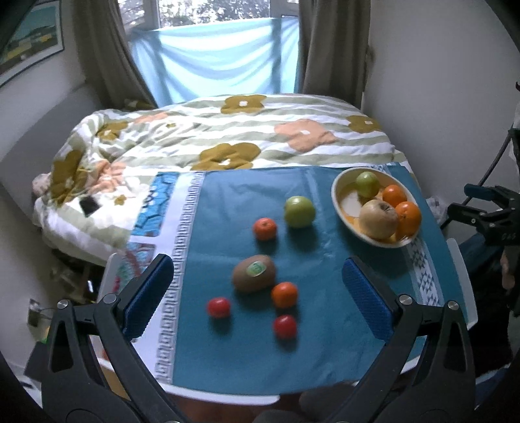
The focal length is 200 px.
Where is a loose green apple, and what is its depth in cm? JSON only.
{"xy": [299, 211], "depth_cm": 31.2}
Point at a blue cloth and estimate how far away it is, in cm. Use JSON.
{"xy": [227, 351], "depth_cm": 20.8}
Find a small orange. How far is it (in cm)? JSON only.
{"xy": [284, 294], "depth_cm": 23.7}
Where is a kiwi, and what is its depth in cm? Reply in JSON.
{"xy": [254, 274], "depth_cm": 25.2}
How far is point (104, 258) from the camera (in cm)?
51.8
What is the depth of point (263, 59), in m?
1.262
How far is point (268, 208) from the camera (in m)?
0.372
